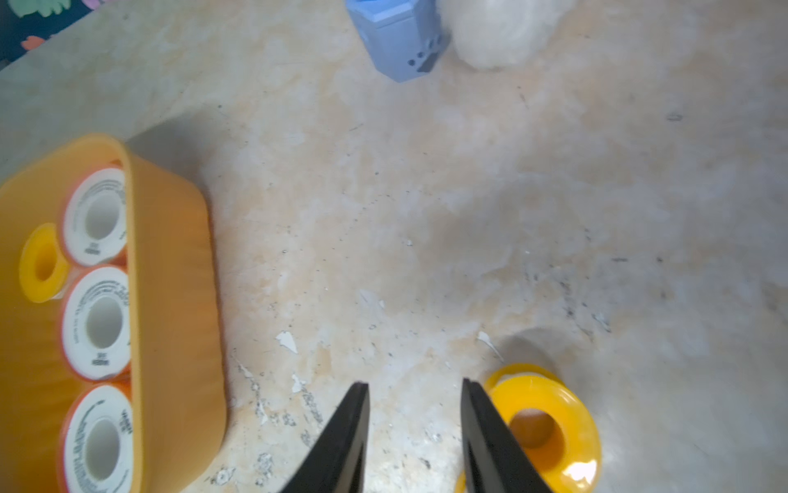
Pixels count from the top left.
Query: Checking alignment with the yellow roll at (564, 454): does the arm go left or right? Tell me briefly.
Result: Right for the yellow roll at (564, 454).
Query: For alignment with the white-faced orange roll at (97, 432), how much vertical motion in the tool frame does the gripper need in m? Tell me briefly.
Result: I'd say 0.086 metres down.
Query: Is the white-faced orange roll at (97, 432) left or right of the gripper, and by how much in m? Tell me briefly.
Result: Estimate: 0.190 metres to the left.
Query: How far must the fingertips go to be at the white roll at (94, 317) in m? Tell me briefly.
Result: 0.229 metres from the fingertips.
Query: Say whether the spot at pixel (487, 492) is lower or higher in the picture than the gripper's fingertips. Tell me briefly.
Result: In the picture, the spot at pixel (487, 492) appears lower than the gripper's fingertips.
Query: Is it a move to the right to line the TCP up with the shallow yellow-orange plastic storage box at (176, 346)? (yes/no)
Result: no
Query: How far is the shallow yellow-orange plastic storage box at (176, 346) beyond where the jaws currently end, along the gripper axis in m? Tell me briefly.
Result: 0.063 metres along the approach axis.
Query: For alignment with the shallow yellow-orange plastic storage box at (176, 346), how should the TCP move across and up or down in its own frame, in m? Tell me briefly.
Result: Shift 0.143 metres to the left and 0.045 metres down.
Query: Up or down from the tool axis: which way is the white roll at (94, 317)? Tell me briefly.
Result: Go down.
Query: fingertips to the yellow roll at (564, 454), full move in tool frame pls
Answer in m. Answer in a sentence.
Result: Move the gripper 0.076 metres to the right, 0.056 metres down and 0.013 metres forward.
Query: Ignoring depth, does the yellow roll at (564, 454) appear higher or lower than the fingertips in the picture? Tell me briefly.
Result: In the picture, the yellow roll at (564, 454) appears lower than the fingertips.
